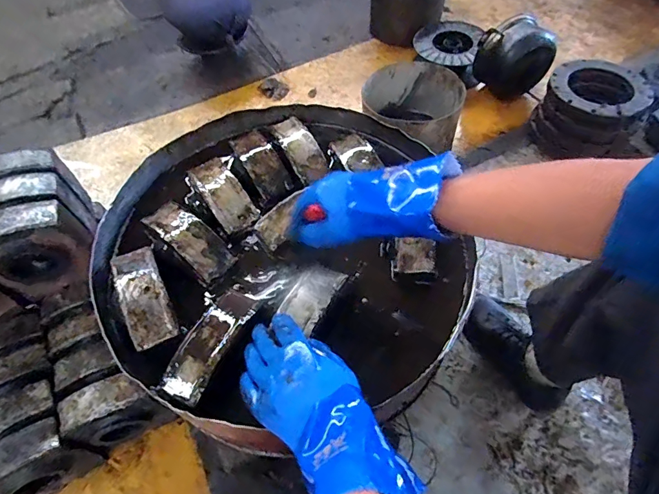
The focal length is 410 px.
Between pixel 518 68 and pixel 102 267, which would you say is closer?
pixel 102 267

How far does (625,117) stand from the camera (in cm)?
110.0

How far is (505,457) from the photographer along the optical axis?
2.620 ft

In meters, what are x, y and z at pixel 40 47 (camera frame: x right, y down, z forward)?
(-1.141, -0.791, 1.660)

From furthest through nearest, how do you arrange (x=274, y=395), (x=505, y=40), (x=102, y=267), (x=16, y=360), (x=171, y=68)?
(x=171, y=68)
(x=505, y=40)
(x=16, y=360)
(x=102, y=267)
(x=274, y=395)

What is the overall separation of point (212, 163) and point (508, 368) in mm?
735

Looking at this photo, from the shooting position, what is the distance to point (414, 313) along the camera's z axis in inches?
27.88

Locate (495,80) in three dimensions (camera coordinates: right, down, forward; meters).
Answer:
(0.569, -0.570, 1.393)

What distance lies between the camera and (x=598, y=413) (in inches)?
32.89

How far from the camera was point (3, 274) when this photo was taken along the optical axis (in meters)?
0.758

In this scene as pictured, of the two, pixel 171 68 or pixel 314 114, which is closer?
pixel 314 114

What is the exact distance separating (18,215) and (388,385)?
0.694 metres

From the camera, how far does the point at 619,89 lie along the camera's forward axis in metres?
1.228

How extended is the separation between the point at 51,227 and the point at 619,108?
137.7cm

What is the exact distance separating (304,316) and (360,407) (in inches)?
6.54

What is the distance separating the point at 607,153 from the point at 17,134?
1835 mm

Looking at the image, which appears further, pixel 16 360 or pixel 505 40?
pixel 505 40

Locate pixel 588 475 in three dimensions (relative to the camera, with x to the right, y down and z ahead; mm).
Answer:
(494, 437, 777)

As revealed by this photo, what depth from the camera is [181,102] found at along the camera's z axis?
4.833 feet

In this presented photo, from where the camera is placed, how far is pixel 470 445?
809 millimetres

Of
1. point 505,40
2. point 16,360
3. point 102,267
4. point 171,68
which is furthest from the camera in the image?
point 171,68

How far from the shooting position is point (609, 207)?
325mm

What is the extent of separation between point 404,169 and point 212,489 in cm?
73.6
